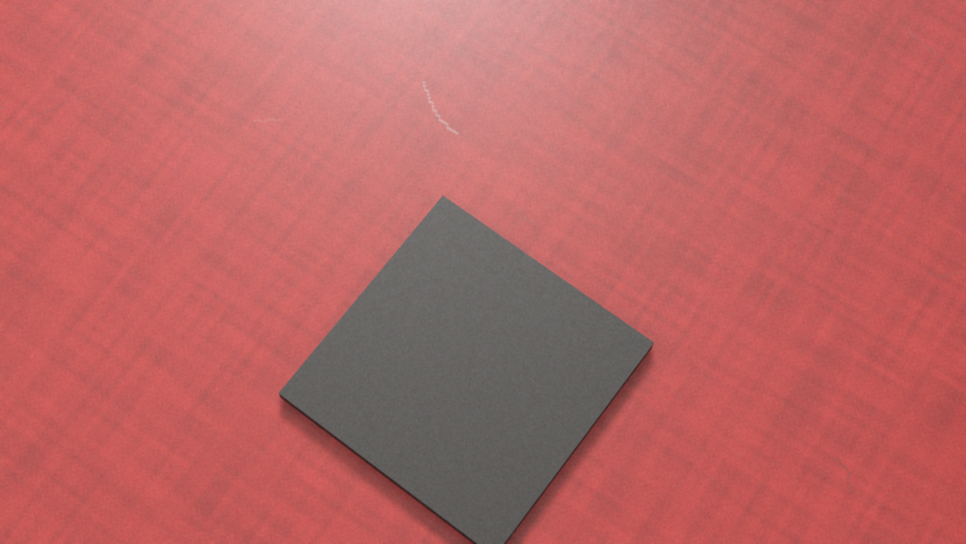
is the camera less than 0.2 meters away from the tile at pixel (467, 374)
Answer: Nope.
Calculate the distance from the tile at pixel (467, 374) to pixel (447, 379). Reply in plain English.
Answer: Looks like 0.004 meters.
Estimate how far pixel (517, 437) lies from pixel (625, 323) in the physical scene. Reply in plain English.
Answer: Around 0.034 meters, point to point.
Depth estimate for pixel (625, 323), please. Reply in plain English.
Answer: Somewhere near 0.309 meters.
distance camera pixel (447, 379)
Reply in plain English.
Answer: It's about 0.305 meters away.
